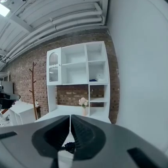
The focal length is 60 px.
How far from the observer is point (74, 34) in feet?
3.963

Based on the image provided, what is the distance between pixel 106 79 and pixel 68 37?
4.295ft

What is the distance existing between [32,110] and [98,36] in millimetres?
2268

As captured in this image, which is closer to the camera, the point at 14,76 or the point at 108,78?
the point at 108,78

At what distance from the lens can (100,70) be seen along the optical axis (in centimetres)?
106.9

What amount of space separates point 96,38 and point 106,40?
208 millimetres

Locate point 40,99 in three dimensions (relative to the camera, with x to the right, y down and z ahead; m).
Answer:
(-1.112, 0.408, 1.253)

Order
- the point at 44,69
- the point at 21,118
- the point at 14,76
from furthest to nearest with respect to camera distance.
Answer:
the point at 14,76 > the point at 44,69 > the point at 21,118

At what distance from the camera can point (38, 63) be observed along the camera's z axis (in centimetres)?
126.8

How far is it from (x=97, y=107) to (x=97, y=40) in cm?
138.4

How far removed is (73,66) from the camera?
99.6cm

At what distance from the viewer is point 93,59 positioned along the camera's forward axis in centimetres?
109.4

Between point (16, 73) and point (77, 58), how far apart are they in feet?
7.881

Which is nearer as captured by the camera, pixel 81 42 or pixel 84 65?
pixel 84 65

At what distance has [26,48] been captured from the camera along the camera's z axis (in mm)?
1167

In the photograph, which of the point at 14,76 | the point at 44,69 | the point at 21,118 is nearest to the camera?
the point at 21,118

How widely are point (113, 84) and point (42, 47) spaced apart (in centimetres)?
198.7

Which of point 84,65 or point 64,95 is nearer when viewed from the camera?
point 84,65

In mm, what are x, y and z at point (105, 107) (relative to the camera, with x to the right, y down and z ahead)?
(355, 364, 924)

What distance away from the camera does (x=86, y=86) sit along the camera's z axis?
1.167m

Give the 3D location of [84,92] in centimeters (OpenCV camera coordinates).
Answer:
(0.2, 15.4, 117.0)

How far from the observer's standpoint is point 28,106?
1019 millimetres

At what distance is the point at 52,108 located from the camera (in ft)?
3.238
